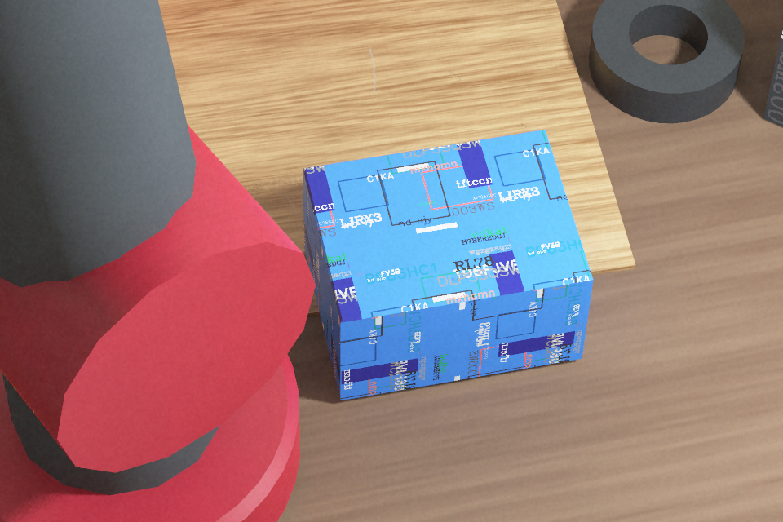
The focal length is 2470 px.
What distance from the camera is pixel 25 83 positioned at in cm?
65.6

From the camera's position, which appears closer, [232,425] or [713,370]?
[232,425]

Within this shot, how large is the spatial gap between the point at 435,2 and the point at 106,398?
32.8 cm

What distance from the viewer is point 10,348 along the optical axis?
0.758 meters

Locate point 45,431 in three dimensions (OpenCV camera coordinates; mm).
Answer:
(-116, 57, 828)

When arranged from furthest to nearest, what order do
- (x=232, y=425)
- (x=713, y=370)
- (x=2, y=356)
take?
1. (x=713, y=370)
2. (x=232, y=425)
3. (x=2, y=356)

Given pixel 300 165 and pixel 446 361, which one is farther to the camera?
pixel 300 165

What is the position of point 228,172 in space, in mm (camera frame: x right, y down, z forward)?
(-52, -28, 786)

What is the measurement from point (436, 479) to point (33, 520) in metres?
0.149

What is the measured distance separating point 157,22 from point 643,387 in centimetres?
29.9

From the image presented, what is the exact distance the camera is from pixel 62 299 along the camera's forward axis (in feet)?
2.422

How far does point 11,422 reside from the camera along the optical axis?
0.865 m

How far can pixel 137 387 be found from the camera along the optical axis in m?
0.762

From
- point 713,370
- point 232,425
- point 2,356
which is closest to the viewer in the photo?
point 2,356

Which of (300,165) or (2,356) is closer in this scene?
(2,356)

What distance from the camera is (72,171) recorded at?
694mm

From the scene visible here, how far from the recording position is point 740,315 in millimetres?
942

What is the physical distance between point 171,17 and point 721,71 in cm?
22.6

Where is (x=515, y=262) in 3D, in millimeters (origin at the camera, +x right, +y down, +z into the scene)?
(45, 0, 886)

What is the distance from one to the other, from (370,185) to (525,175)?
57mm

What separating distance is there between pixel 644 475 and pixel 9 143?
0.316 meters

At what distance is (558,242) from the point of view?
2.924 feet

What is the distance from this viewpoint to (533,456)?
0.904 meters
